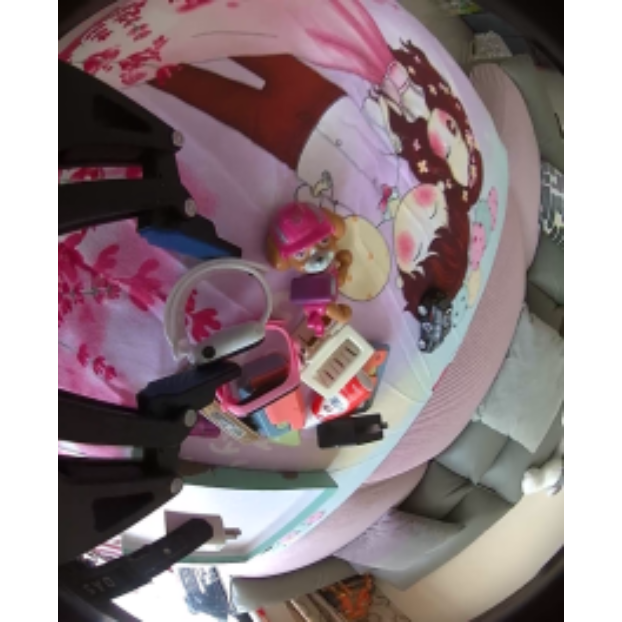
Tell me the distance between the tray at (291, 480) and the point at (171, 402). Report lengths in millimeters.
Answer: 204 millimetres.
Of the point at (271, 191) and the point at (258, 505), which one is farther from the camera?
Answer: The point at (258, 505).
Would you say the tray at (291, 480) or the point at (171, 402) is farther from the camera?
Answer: The tray at (291, 480).
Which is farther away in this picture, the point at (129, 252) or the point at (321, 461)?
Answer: The point at (321, 461).
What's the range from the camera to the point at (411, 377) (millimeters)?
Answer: 255 millimetres.
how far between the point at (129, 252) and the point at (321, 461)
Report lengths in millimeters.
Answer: 278 millimetres.
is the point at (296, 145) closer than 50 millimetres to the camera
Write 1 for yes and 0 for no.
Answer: 0
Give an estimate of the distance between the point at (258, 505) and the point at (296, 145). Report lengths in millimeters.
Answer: 367 millimetres.
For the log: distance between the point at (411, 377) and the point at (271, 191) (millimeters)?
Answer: 250 millimetres.
